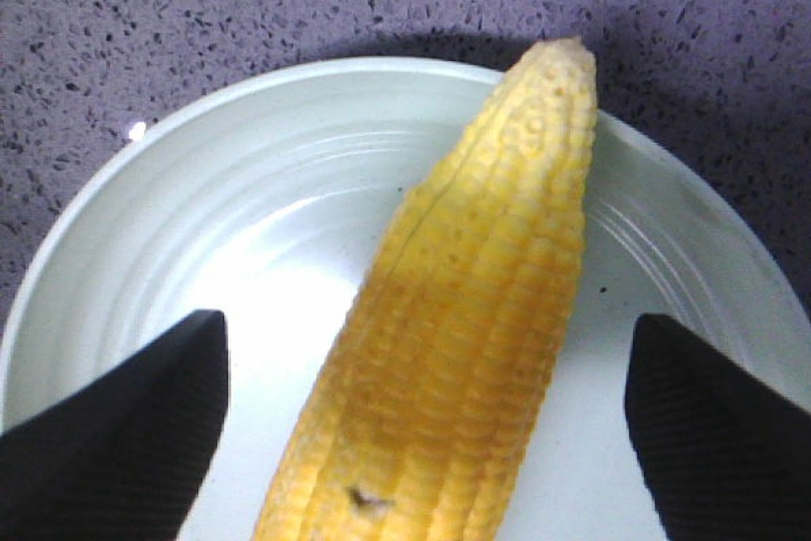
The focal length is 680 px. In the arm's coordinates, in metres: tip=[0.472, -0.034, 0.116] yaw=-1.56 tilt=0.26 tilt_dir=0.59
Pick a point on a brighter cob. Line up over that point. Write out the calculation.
Brighter cob: pixel (405, 449)
Where the gripper would land: (438, 359)
Gap right in the picture ≈ -0.005 m
Gap up in the picture ≈ -0.017 m
Picture right, in the arm's axes = (cos(yaw), sin(yaw)) = (cos(-1.56), sin(-1.56)) = (0.011, -1.000)
Picture up, in the arm's axes = (-sin(yaw), cos(yaw)) = (1.000, 0.011)
Move = gap right * picture right + gap up * picture up = -0.005 * (0.011, -1.000) + (-0.017) * (1.000, 0.011) = (-0.017, 0.005) m
Goal = tip + move = (0.472, -0.034) + (-0.017, 0.005) = (0.455, -0.029) m
Distance to move = sqrt((-0.017)^2 + 0.005^2) = 0.018 m
Lined up already (within 0.02 m)? 0.018 < 0.02, so yes
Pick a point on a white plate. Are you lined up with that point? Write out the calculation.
White plate: pixel (249, 207)
Where the gripper would land: (438, 359)
Gap right in the picture ≈ -0.054 m
Gap up in the picture ≈ 0.018 m
Picture right, in the arm's axes = (cos(yaw), sin(yaw)) = (cos(-1.56), sin(-1.56)) = (0.011, -1.000)
Picture up, in the arm's axes = (-sin(yaw), cos(yaw)) = (1.000, 0.011)
Move = gap right * picture right + gap up * picture up = -0.054 * (0.011, -1.000) + 0.018 * (1.000, 0.011) = (0.017, 0.054) m
Goal = tip + move = (0.472, -0.034) + (0.017, 0.054) = (0.489, 0.020) m
Distance to move = sqrt(0.017^2 + 0.054^2) = 0.057 m
Lined up (within 0.02 m)? 0.057 >= 0.02, so no
